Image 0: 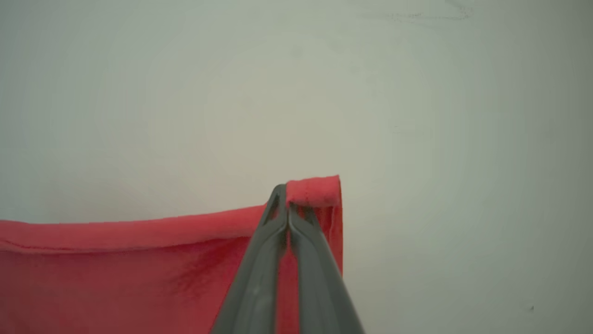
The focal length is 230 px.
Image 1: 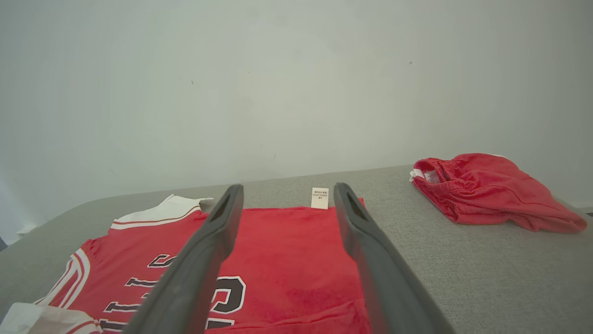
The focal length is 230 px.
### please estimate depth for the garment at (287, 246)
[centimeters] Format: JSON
{"answer_cm": 29}

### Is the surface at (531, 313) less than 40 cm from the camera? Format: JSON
{"answer": true}

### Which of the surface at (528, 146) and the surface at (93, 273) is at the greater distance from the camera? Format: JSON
{"answer": "surface at (528, 146)"}

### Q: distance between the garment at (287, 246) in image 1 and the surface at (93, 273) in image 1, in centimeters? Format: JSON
{"answer_cm": 28}

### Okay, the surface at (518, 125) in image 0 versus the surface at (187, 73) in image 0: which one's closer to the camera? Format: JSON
{"answer": "surface at (518, 125) in image 0"}

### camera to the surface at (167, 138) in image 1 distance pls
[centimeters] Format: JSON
{"answer_cm": 70}

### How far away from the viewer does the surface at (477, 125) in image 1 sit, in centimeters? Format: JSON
{"answer_cm": 60}

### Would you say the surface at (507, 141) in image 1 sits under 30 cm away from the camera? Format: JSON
{"answer": false}

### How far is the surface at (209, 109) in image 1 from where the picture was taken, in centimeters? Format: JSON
{"answer_cm": 66}

